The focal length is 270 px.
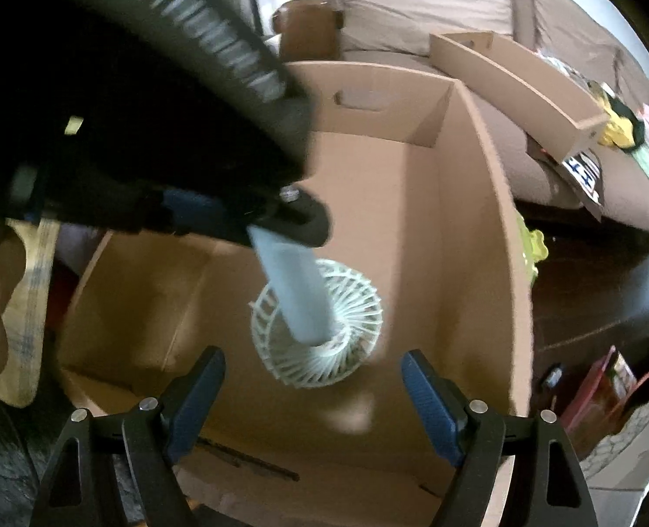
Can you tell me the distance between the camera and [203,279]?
0.237 metres

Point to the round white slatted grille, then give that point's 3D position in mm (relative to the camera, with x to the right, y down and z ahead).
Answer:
[347, 337], at (15, 47, 166)

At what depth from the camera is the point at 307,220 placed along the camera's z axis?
0.335ft

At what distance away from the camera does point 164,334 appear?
19.2cm

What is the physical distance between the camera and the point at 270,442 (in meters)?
0.162

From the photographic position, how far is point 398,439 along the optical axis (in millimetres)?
158

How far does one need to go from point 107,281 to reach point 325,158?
273 mm

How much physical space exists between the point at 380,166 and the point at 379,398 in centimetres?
25.3

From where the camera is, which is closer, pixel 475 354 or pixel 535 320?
pixel 475 354

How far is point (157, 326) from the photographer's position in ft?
0.600

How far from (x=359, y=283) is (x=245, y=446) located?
14.1cm

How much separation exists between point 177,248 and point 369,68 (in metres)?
0.291

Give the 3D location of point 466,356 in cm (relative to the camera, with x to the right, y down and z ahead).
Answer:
(8.2, 5.2, 13.3)

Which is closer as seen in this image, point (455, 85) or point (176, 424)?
point (176, 424)

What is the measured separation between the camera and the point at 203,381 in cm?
8.5

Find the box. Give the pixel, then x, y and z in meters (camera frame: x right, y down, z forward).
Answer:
(487, 258), at (0.093, -0.004, 0.134)

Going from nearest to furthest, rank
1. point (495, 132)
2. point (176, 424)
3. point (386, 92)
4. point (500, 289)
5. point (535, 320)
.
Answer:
point (176, 424)
point (500, 289)
point (386, 92)
point (495, 132)
point (535, 320)

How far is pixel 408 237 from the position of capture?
9.83 inches

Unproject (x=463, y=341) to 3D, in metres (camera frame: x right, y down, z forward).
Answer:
(0.085, 0.047, 0.144)

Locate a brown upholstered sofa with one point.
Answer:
[539,171]
